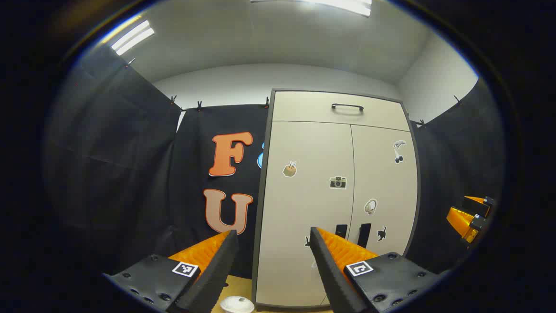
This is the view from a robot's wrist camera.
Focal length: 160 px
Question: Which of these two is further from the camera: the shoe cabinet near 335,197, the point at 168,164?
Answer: point at 168,164

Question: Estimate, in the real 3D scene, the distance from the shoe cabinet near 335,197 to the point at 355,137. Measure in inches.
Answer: 9

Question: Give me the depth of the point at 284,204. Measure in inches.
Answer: 16

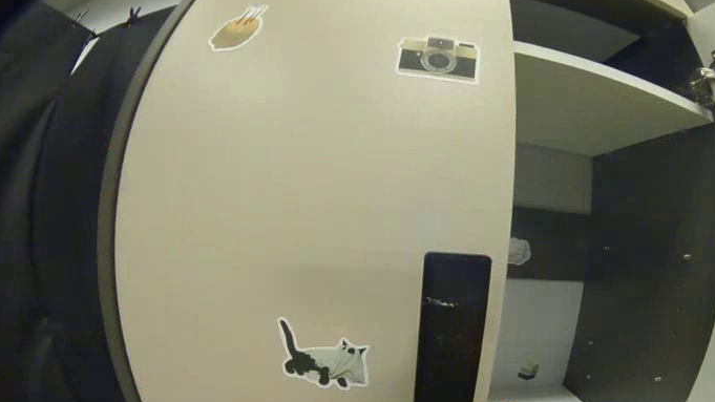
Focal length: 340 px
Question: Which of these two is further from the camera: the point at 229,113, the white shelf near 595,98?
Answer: white shelf near 595,98

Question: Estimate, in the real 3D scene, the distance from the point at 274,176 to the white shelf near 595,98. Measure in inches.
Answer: 12

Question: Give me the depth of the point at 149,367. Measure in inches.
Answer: 7

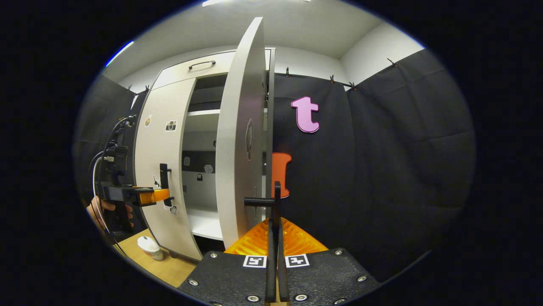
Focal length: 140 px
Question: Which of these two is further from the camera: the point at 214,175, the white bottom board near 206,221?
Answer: point at 214,175

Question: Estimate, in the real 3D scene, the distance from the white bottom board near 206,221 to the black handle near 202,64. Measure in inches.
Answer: 31

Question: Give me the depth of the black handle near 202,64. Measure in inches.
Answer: 15

